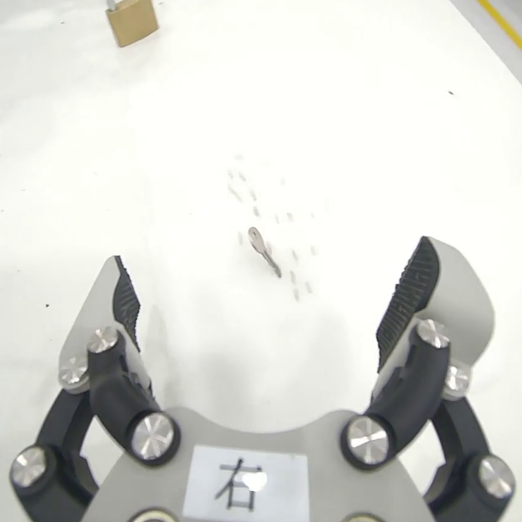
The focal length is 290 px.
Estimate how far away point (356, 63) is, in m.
0.27
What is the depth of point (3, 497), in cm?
14.8
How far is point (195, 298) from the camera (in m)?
0.19
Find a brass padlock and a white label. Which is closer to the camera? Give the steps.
Brass padlock: at (131, 17), depth ≈ 25.8 cm
White label: at (231, 485), depth ≈ 5.1 cm
Depths: 5.1 < 25.8
Answer: white label
